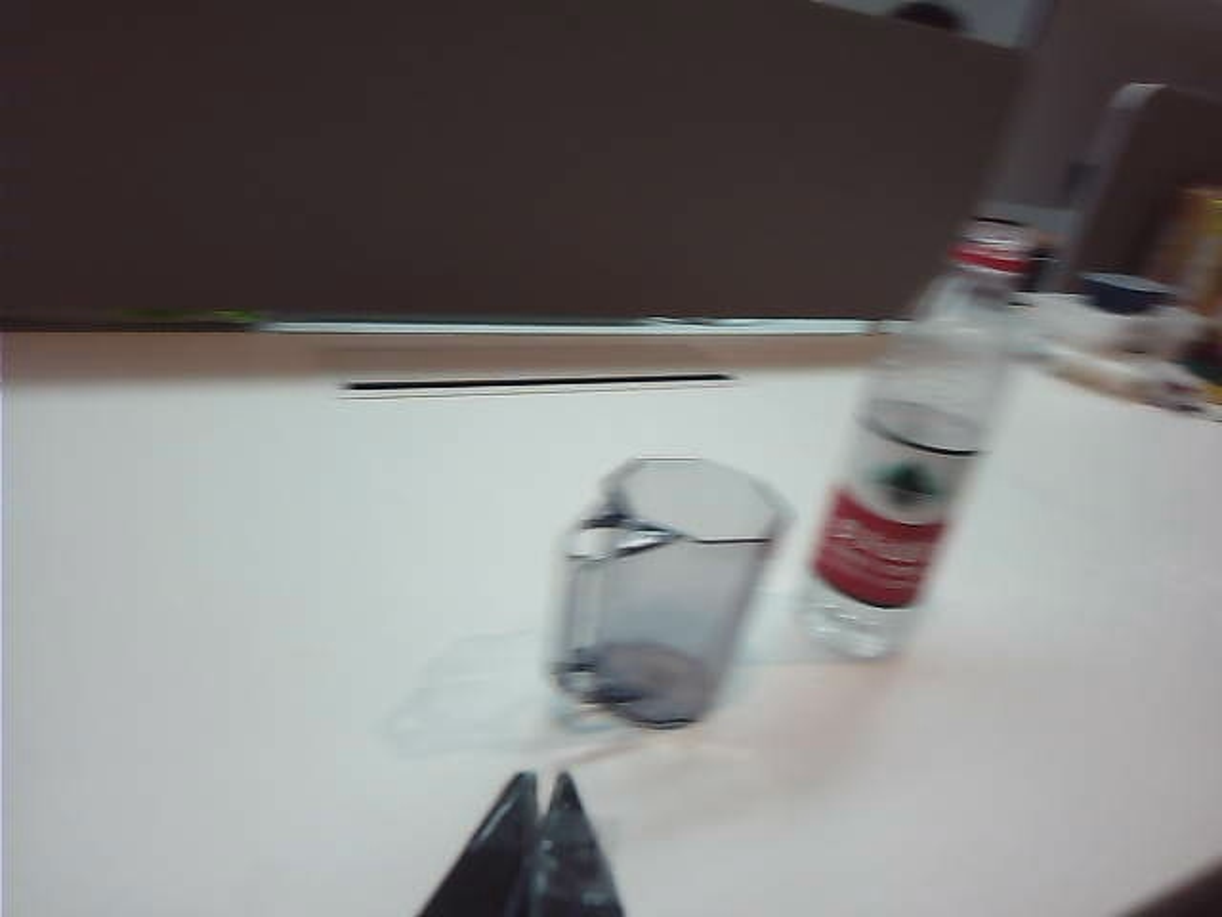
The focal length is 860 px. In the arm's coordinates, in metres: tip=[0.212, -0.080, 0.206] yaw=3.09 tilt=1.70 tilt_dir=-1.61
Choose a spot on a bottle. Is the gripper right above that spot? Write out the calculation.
Bottle: pixel (930, 400)
Going straight down, the gripper lands: below the picture
Error right in the picture ≈ 0.156 m
Error up in the picture ≈ 0.325 m
Picture right, in the arm's axes = (cos(yaw), sin(yaw)) = (cos(3.09), sin(3.09)) = (-0.999, 0.052)
Picture up, in the arm's axes = (-sin(yaw), cos(yaw)) = (-0.052, -0.999)
Move = error right × picture right + error up × picture up = 0.156 × (-0.999, 0.052) + 0.325 × (-0.052, -0.999) = (-0.173, -0.317) m
Target = tip + move = (0.212, -0.080) + (-0.173, -0.317) = (0.039, -0.397) m
Length of the move = √((-0.173)² + (-0.317)²) = 0.361 m
Lined up (within 0.02 m)? 0.361 ≥ 0.02, so no
